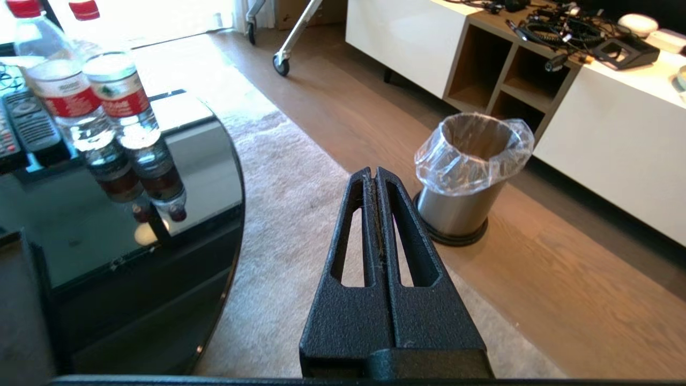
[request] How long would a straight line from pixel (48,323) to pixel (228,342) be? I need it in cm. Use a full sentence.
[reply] The distance from pixel (48,323) to pixel (228,342) is 47.0cm.
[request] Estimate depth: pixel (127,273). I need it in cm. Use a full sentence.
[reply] The picture puts pixel (127,273) at a depth of 41.8cm.
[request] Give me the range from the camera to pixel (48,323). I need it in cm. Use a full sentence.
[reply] Pixel (48,323) is at a depth of 37.0cm.
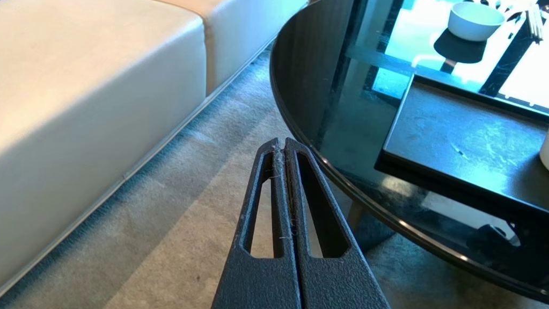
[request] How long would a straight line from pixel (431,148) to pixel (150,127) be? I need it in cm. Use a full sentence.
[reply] The distance from pixel (431,148) to pixel (150,127) is 64.8cm.
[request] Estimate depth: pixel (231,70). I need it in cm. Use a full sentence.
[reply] The picture puts pixel (231,70) at a depth of 120.0cm.
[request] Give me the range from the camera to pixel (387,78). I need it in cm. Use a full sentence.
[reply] Pixel (387,78) is at a depth of 72.3cm.
